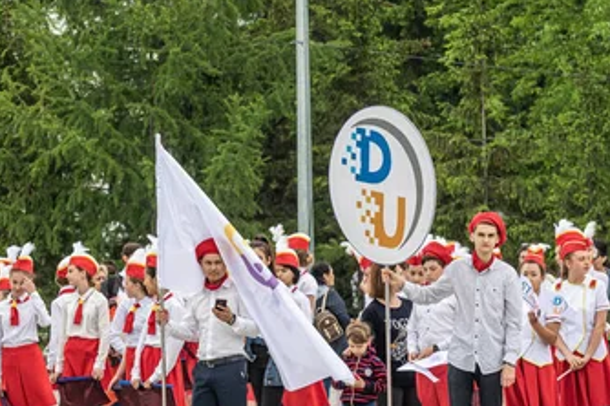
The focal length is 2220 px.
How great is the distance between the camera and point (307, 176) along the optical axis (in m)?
32.5

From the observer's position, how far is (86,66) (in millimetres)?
37880

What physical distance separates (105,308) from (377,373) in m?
3.61

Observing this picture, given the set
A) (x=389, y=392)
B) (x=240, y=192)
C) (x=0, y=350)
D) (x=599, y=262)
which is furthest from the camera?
(x=240, y=192)

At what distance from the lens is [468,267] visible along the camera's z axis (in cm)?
1498

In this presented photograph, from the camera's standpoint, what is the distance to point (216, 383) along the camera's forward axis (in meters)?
15.8

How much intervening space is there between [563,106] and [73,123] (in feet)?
30.1

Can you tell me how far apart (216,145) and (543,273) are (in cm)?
1886

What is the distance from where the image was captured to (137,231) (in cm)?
3860

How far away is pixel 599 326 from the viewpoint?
17.2 m

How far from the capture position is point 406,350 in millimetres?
17227

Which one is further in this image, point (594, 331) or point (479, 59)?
point (479, 59)

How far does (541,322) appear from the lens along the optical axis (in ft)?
55.5

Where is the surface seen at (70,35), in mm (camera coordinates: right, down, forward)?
(-4031, -2870, 38310)

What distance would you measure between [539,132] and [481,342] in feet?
86.9

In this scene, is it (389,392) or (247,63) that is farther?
(247,63)

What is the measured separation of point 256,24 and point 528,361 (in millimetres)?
25734

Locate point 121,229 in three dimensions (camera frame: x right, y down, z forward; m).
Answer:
(-3.22, 0.47, 38.99)

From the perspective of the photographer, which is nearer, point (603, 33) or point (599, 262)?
point (599, 262)

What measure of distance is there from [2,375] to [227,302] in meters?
3.44

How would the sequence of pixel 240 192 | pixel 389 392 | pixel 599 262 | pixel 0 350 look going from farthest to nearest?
1. pixel 240 192
2. pixel 599 262
3. pixel 0 350
4. pixel 389 392

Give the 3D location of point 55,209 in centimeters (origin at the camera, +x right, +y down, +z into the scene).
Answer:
(-438, 11, 3909)

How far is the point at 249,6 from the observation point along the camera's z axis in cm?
3923
